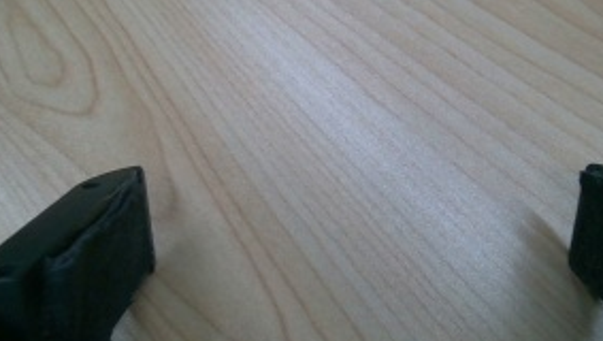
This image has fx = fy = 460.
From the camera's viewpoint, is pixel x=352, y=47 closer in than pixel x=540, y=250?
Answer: no
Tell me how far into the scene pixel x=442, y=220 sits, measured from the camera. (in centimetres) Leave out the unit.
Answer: 10.2
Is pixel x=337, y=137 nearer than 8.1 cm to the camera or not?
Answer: no
